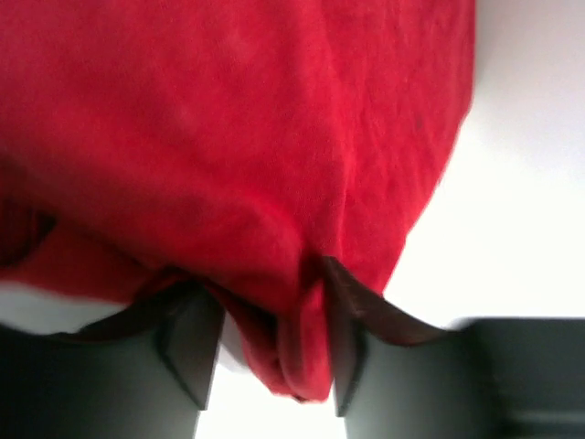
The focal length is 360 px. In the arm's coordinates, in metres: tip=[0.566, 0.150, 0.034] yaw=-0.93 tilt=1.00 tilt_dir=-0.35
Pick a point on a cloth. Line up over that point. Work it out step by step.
Cloth: pixel (228, 144)
Spot straight below the gripper: (272, 263)
Gap right in the image ≈ -0.018 m
Gap up in the image ≈ 0.052 m
Image right, in the arm's axes = (cos(yaw), sin(yaw)) = (cos(-0.93), sin(-0.93)) = (0.598, -0.802)
Image up, in the arm's axes = (-sin(yaw), cos(yaw)) = (0.802, 0.598)
Move = gap right × image right + gap up × image up = -0.018 × (0.598, -0.802) + 0.052 × (0.802, 0.598) = (0.031, 0.046) m
Target = tip + move = (0.566, 0.150) + (0.031, 0.046) = (0.597, 0.196) m
Length of the move = √(0.031² + 0.046²) = 0.055 m
Lined up already (within 0.02 m)? 0.055 ≥ 0.02, so no
